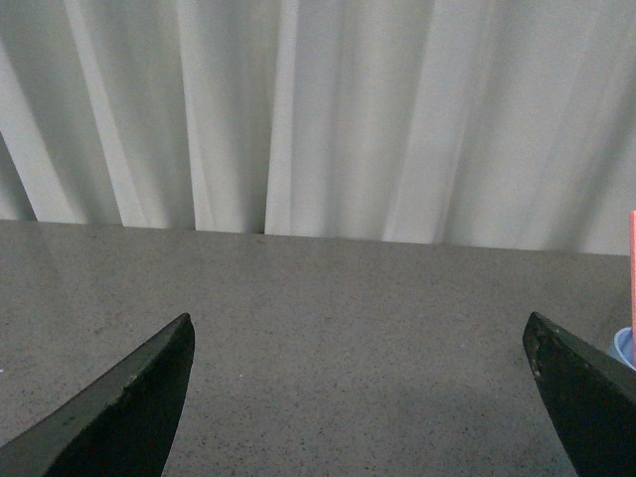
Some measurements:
Input: I'm wondering how far the spot at (79, 236) is from the spot at (129, 313). Report lengths in inches.
Output: 10.0
Input: What distance separates the spot at (587, 69) from the camera in inches?
Output: 19.9
Input: What distance separates the spot at (79, 236) from the camera in inches?
Output: 26.2
Input: the spot at (264, 270) vs the spot at (341, 26), which is further away
Output: spot at (264, 270)
